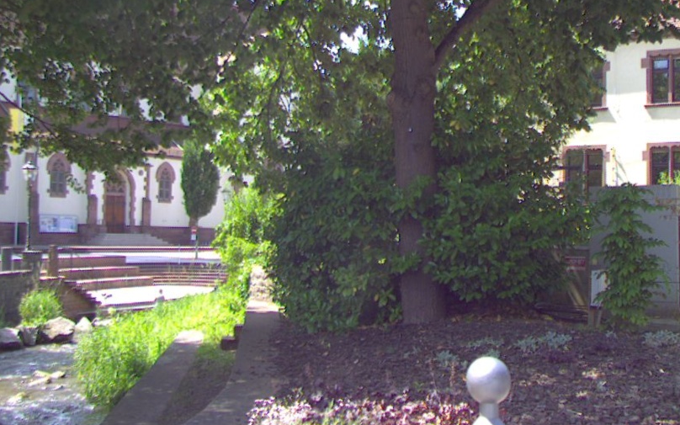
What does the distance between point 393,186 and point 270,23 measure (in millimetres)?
5244

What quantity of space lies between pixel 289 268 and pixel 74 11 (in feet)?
14.2

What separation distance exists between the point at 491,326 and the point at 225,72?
22.2ft

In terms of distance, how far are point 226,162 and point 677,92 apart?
23930mm

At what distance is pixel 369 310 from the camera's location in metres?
12.3

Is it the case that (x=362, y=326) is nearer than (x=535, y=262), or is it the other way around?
(x=362, y=326)

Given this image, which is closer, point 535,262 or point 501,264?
point 501,264

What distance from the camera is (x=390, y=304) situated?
10.2 meters

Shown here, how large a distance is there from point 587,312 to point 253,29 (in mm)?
6474

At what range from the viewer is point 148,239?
5804 cm

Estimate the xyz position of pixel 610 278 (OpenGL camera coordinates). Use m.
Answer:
(2.72, -0.63, -8.35)

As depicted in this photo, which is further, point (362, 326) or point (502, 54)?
point (502, 54)

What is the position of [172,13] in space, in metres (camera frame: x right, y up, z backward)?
(-2.49, 2.85, -12.40)

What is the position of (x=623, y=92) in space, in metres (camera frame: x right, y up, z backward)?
(10.42, 4.25, -30.47)

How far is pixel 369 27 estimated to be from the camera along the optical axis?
14527mm

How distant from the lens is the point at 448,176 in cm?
950

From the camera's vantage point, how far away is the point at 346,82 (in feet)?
49.3

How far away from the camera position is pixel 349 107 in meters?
15.4

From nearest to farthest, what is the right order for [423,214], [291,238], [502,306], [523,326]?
[523,326] → [423,214] → [502,306] → [291,238]

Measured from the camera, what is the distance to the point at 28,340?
22.2 metres

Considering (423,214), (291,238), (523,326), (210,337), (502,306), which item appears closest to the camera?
(523,326)

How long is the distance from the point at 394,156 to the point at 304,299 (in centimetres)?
205

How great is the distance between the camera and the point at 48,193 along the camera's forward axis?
55390 mm
